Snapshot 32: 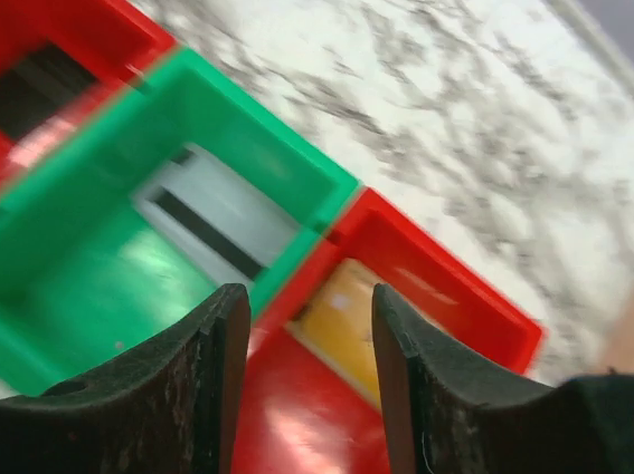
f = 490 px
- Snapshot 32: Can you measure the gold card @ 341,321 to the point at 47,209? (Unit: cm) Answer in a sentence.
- The gold card @ 341,321 and the point at 47,209 sit about 16.4cm from each other.
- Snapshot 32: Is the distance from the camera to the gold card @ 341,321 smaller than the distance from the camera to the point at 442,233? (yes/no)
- Yes
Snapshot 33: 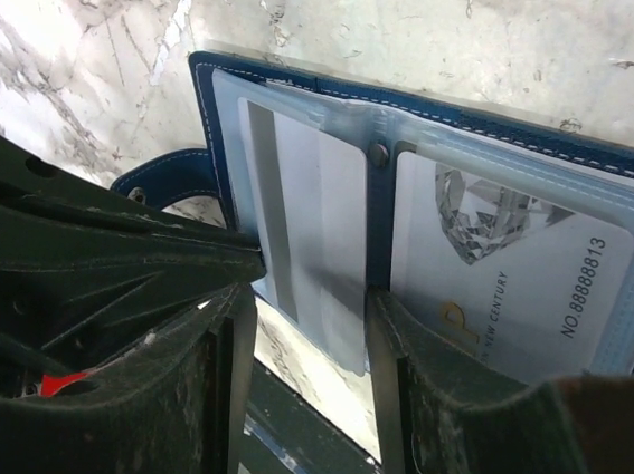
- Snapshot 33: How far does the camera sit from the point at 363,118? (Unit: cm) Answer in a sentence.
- Looking through the camera, the point at 363,118 is about 12.3cm away.
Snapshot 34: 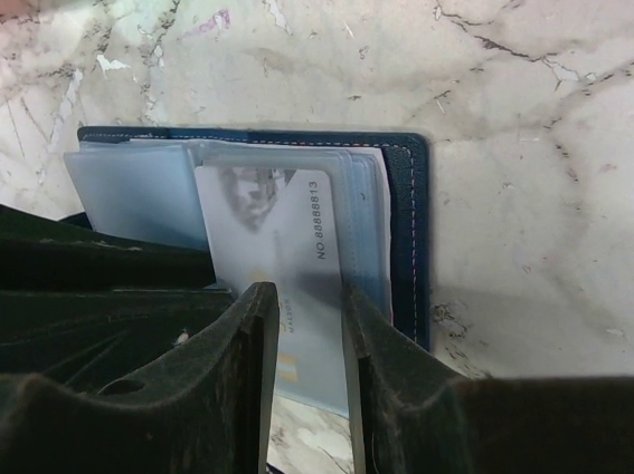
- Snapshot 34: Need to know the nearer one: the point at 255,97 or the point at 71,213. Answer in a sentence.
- Of the point at 255,97 and the point at 71,213, the shallower in depth is the point at 255,97.
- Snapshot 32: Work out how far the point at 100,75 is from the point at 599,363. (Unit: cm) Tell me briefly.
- Straight-line distance, the point at 100,75 to the point at 599,363: 38.2cm.
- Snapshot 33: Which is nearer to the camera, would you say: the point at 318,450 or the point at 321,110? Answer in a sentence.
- Comparing how far the point at 318,450 and the point at 321,110 are from the camera, the nearer is the point at 321,110.
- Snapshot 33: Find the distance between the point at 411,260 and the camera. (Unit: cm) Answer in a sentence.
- The depth of the point at 411,260 is 12.7cm.
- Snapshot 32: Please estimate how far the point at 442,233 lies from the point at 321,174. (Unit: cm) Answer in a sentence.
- From the point at 442,233 to the point at 321,174 it is 12.6cm.
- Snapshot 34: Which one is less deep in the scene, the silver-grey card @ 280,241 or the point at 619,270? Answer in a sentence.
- The silver-grey card @ 280,241 and the point at 619,270 differ in depth, and the closer of them is the point at 619,270.
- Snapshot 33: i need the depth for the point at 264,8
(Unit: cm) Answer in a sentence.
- In camera coordinates, the point at 264,8 has a depth of 14.0cm.
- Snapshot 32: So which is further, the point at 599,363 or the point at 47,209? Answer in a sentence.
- Of the two, the point at 599,363 and the point at 47,209, the farther is the point at 599,363.
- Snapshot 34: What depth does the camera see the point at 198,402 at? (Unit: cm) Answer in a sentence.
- The range from the camera to the point at 198,402 is 6.3cm.
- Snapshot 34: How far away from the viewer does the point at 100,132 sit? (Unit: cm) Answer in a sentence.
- From where the picture was taken, the point at 100,132 is about 21.1cm away.
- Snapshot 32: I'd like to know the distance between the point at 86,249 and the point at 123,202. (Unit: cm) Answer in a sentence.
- The point at 86,249 and the point at 123,202 are 3.4cm apart.
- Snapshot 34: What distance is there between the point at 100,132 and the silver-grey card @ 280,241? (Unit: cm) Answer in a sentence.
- The Euclidean distance from the point at 100,132 to the silver-grey card @ 280,241 measures 10.8cm.
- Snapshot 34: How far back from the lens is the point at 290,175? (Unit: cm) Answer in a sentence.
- Relative to the camera, the point at 290,175 sits at a depth of 14.7cm.
